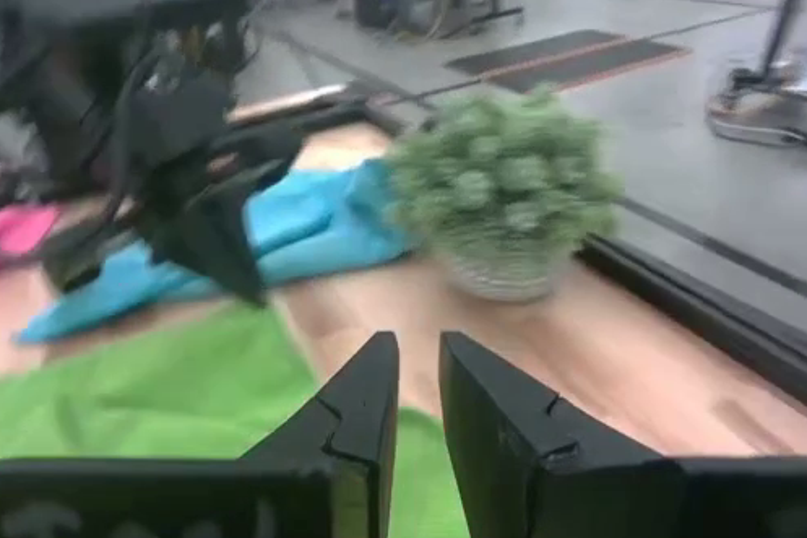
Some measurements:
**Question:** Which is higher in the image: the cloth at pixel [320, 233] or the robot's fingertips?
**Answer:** In the image, the cloth at pixel [320, 233] appears higher than the robot's fingertips.

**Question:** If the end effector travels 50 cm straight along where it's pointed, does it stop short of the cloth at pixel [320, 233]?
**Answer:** No.

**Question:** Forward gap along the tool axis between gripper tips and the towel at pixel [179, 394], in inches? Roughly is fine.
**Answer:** 8 in forward.

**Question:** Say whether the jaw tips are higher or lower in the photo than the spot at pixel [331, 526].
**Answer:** The jaw tips are higher in the photo.

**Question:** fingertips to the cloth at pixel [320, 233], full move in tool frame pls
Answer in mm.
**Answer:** You'd move 55 mm to the left, 91 mm down and 366 mm forward.

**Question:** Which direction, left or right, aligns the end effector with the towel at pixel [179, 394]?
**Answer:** Left, no doubt.

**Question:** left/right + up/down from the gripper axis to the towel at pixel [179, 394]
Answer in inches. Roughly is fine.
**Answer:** The sideways and vertical offset from the gripper's axis to the towel at pixel [179, 394] is 5 in to the left and 6 in down.

